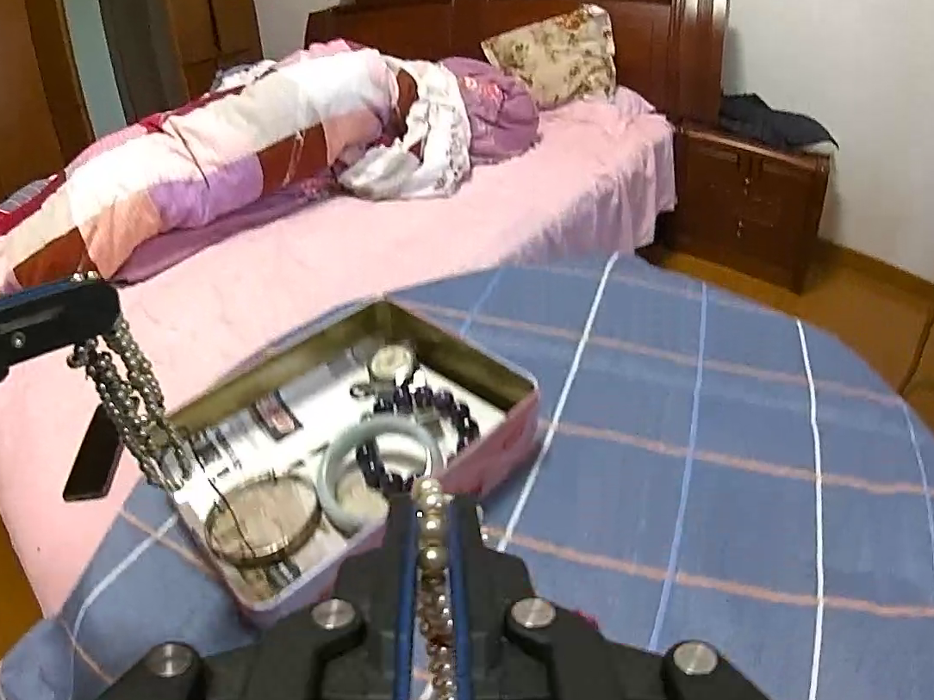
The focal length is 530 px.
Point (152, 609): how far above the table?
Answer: Its height is 1.6 cm.
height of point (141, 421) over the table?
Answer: It's 13.7 cm up.
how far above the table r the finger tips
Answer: The tips are 13.4 cm up.
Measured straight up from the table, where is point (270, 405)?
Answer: It's 1.6 cm up.
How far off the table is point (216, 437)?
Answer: Its height is 2.0 cm.
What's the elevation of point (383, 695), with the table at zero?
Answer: It's 17.5 cm up.
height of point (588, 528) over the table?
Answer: It's 0.0 cm up.
